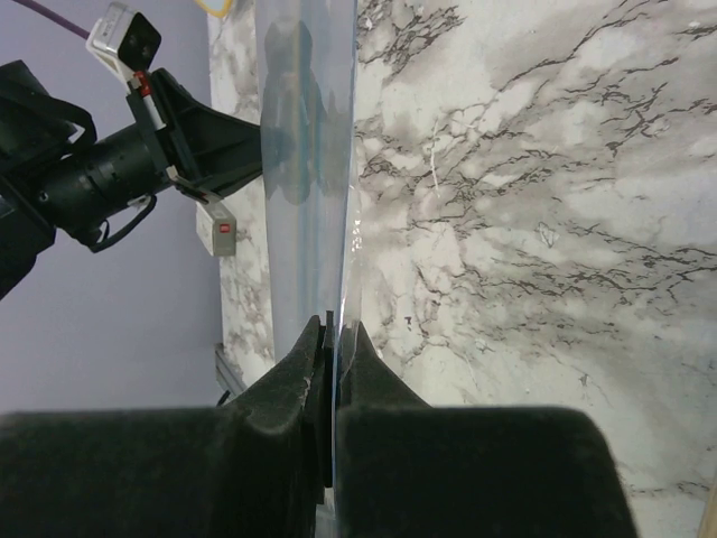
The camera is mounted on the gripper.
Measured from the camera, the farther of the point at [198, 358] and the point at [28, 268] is the point at [198, 358].
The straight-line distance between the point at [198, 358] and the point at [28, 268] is 0.482 m.
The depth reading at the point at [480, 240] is 0.220 m.
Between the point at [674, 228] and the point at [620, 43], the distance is 0.068 m.
